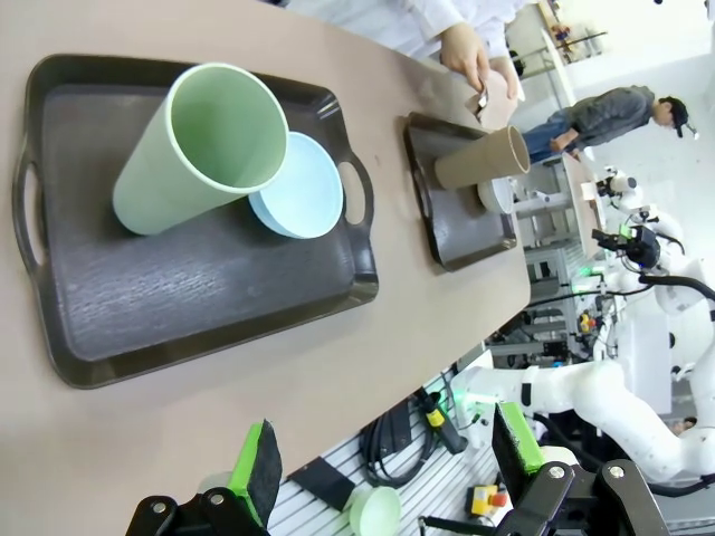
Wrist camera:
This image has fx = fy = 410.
The point at column 473, row 359 has a depth from the camera of 40.5 in.
The point at column 364, row 209 sits 20.5 in from the camera.
Along the camera's viewing axis, the point at column 374, row 310 is 21.7 in out.
